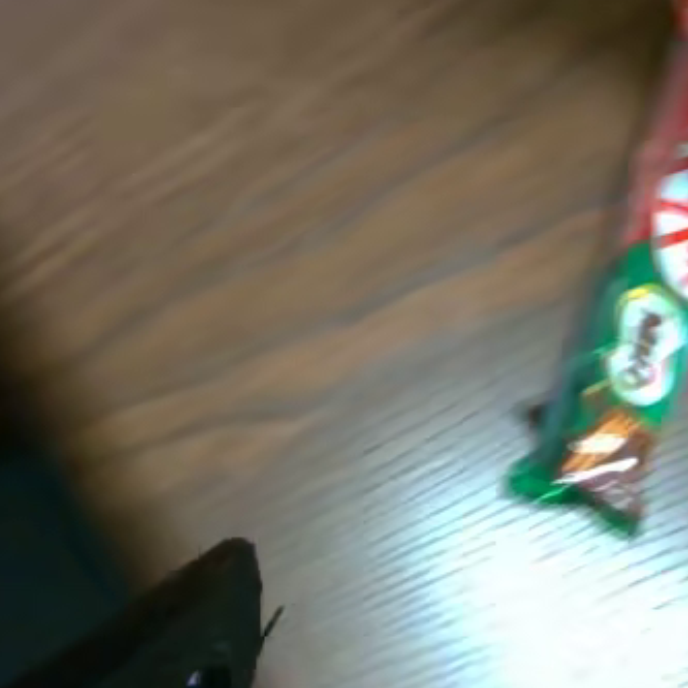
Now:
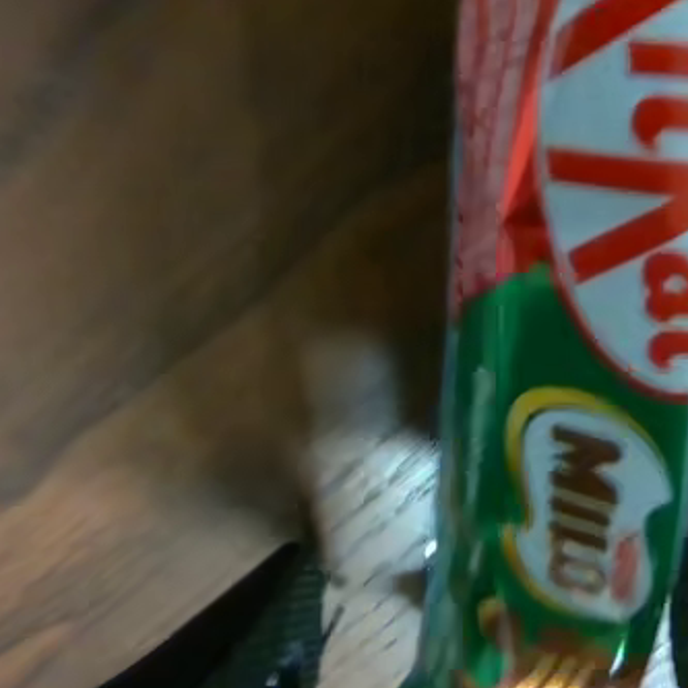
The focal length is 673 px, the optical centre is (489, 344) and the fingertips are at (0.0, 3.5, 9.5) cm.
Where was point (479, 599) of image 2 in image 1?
[583, 388]
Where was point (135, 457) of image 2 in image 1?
[432, 311]
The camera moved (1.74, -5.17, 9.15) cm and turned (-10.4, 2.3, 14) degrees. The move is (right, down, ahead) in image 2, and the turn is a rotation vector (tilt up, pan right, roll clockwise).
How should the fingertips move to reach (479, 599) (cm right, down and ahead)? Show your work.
In image 1: (583, 388)
Lens distortion: small
With the camera's turn undone = (583, 388) rotated by (10.4, -2.3, -14) degrees = (549, 246)
Shift in y = 246 - 599 = -353 px
Pixels from centre = 246 - 344 = -98 px
Depth = (focal length × move down - pixels from centre × move ahead) / shift = (673 × (-5.17) - (-98) × 9.15) / (-353) = (-3479.41 - (-896.7)) / (-353) = -2582.71 / (-353) = 7.3 cm
Right of the camera = (x - centre x) × depth / focal length = (479 - 489) × 7.3 / 673 = -0.1 cm
Down from the camera = (y - centre y) × depth / focal length = (599 - 344) × 7.3 / 673 = 2.8 cm
From the fingertips = (right, down, depth) - fingertips = (-0.1, 2.8, 7.3) - (0.0, 3.5, 9.5) = (-0.1, -0.7, -2.2) cm
Between the fingers? maybe
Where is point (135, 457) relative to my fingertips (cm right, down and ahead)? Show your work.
In image 1: (432, 311)
Lens distortion: small
With the camera's turn undone = (432, 311) rotated by (10.4, -2.3, -14) degrees = (382, 206)
Shift in y = 206 - 457 = -251 px
Pixels from centre = 206 - 344 = -138 px
Depth = (focal length × move down - pixels from centre × move ahead) / shift = (673 × (-5.17) - (-138) × 9.15) / (-251) = (-3479.41 - (-1262.7)) / (-251) = -2216.71 / (-251) = 8.8 cm
Right of the camera = (x - centre x) × depth / focal length = (135 - 489) × 8.8 / 673 = -4.6 cm
Down from the camera = (y - centre y) × depth / focal length = (457 - 344) × 8.8 / 673 = 1.5 cm
From the fingertips = (right, down, depth) - fingertips = (-4.6, 1.5, 8.8) - (0.0, 3.5, 9.5) = (-4.6, -2.0, -0.7) cm
Between the fingers? no
